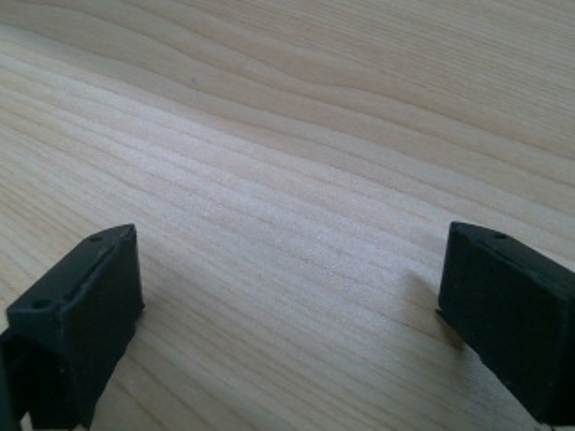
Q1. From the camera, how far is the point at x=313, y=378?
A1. Its depth is about 3.7 inches.

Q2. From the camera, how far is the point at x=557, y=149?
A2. Its depth is about 5.4 inches.

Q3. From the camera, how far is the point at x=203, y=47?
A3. Its depth is about 5.9 inches.

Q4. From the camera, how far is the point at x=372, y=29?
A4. Its depth is about 6.4 inches.

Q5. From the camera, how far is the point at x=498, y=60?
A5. Its depth is about 6.2 inches.

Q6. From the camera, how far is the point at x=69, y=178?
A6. Its depth is about 4.6 inches.

